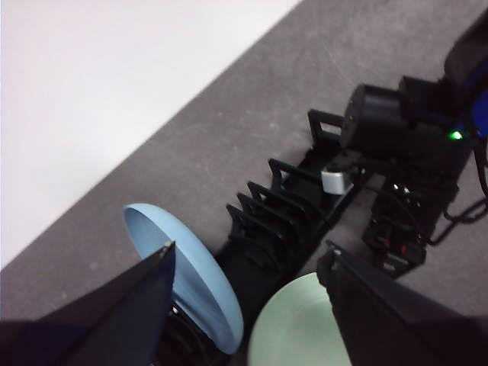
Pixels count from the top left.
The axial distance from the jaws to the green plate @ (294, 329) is 22 cm.
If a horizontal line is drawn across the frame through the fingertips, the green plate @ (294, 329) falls below it.
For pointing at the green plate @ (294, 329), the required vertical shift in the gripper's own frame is down.
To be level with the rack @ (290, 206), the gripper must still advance 29 cm.
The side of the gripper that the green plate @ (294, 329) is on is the right.
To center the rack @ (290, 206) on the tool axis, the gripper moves 5 cm right and 11 cm down.
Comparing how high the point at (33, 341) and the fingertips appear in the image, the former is lower.
